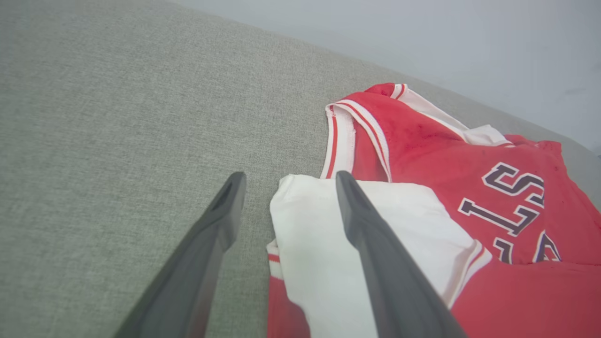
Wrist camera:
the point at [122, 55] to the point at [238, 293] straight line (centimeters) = 21.5
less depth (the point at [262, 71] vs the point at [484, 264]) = point at [484, 264]
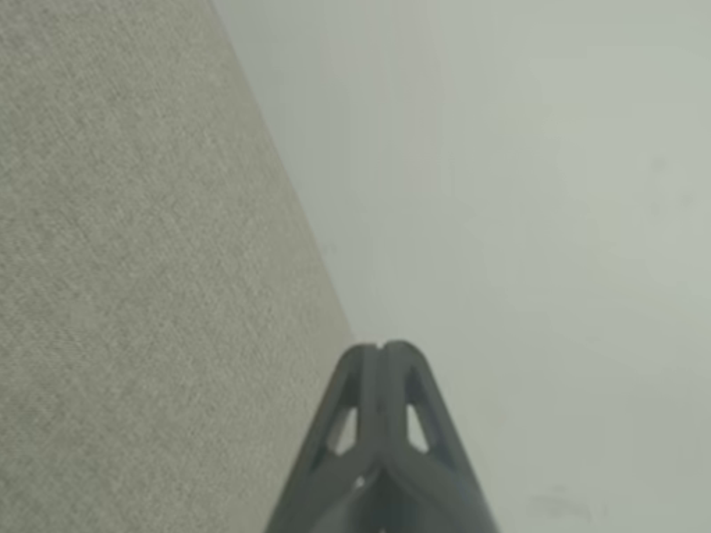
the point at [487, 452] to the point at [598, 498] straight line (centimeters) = 16.8
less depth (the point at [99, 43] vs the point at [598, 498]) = point at [99, 43]
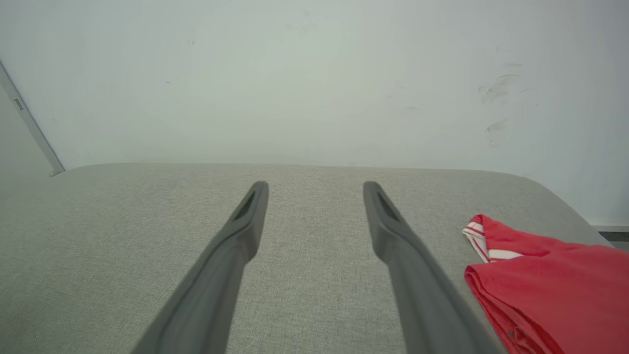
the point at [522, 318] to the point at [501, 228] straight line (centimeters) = 11.7
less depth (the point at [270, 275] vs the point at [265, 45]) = point at [270, 275]
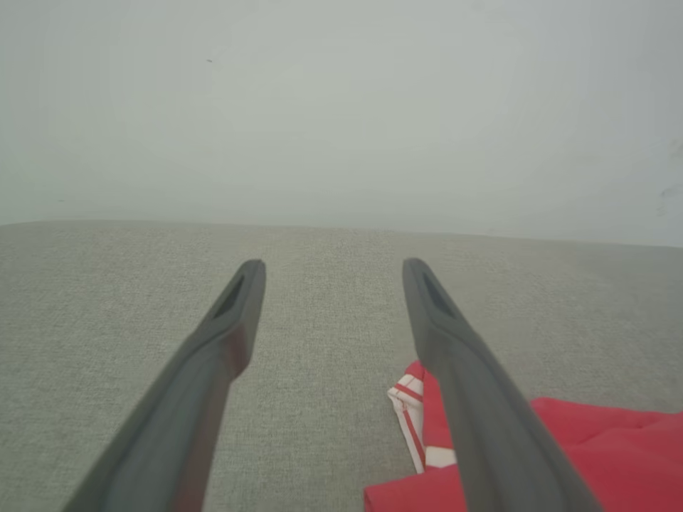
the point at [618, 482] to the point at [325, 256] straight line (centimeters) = 28.5
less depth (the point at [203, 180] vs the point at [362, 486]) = point at [362, 486]
